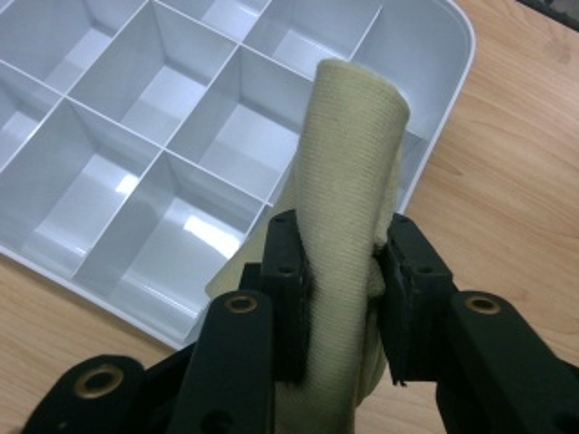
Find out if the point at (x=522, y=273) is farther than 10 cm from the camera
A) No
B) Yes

B) Yes

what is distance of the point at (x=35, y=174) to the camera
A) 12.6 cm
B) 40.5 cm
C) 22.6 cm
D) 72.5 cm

C) 22.6 cm

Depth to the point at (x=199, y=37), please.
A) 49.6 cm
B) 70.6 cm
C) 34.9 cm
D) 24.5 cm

D) 24.5 cm

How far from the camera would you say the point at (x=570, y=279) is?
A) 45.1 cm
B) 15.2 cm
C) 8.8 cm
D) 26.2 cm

D) 26.2 cm

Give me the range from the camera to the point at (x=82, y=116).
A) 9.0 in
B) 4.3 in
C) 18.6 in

A) 9.0 in

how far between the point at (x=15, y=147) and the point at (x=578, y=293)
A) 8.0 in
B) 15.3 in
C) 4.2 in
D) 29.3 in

B) 15.3 in

